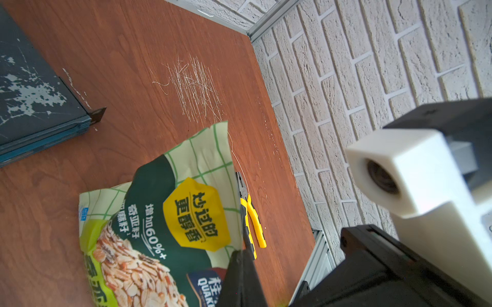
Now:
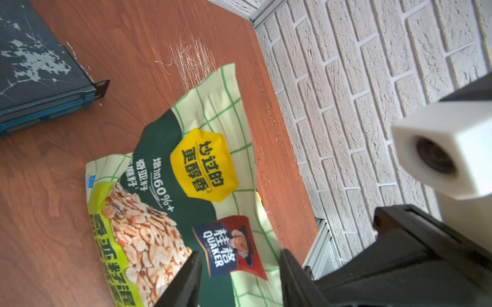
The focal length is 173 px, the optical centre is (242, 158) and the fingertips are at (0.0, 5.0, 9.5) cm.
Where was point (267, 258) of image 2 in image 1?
out of view
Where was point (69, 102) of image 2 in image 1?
[63, 131]
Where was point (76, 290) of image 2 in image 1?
out of view
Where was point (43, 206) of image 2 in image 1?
[34, 240]
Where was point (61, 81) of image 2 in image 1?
[56, 113]
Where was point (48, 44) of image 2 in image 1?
[44, 76]
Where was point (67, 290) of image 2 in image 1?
out of view
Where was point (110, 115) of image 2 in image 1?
[105, 140]
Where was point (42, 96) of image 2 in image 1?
[35, 130]
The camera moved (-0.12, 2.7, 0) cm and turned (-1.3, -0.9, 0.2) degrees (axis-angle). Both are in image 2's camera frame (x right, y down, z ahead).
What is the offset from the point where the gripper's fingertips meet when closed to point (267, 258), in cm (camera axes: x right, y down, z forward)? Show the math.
Match in image 1: out of view, so can't triangulate
Depth ≈ 9.5 cm
Right of the camera ≈ 1.4 cm
Down from the camera ≈ 5.2 cm
Offset = (right, down, depth) - fingertips = (1.4, 5.2, 9.5) - (0.0, 5.0, 9.5) = (1.4, 0.2, 0.0) cm
If I closed now, would that point be between the fingertips? yes
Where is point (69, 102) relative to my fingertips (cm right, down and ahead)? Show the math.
Match in image 1: (63, 131)
Lens distortion: small
Without the rotation = (63, 131) rotated by (1.3, 0.9, -0.2) degrees = (68, 128)
Shift in y = 128 - 102 = 26 px
Pixels from centre = 128 - 158 = -30 px
Depth = (focal length × move down - pixels from centre × move ahead) / shift = (173 × 2.7 - (-30) × 0) / 26 = (467.1 - 0) / 26 = 467.1 / 26 = 18.0 cm
Right of the camera ≈ -18.1 cm
Down from the camera ≈ -5.5 cm
Offset = (right, down, depth) - fingertips = (-18.1, -5.5, 18.0) - (0.0, 5.0, 9.5) = (-18.1, -10.5, 8.5) cm
If I closed now, would that point be between the fingertips? no
